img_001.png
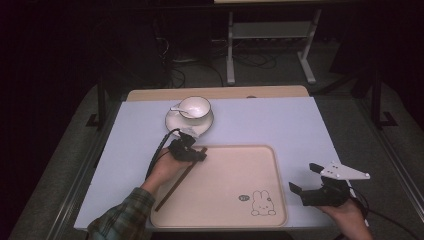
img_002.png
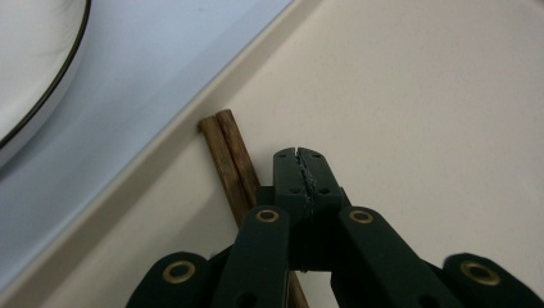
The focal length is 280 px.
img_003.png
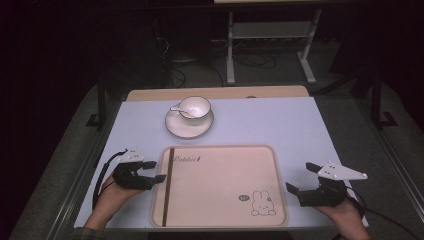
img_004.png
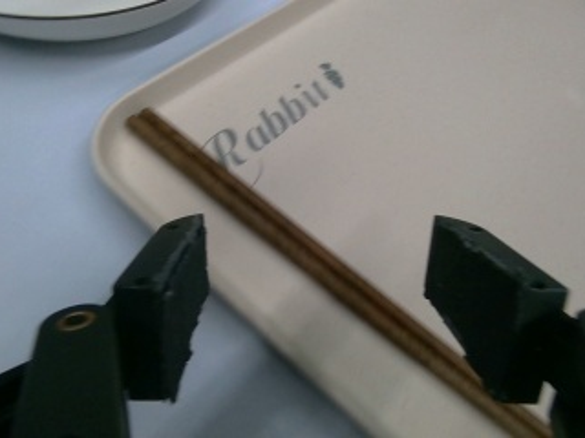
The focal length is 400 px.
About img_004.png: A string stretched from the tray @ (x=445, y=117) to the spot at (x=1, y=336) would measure 21 cm.
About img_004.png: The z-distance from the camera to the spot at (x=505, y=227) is 18 cm.
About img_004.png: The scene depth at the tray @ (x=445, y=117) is 21 cm.
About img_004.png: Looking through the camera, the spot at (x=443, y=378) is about 14 cm away.
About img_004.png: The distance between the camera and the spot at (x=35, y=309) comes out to 14 cm.
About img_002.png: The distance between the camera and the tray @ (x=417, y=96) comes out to 15 cm.
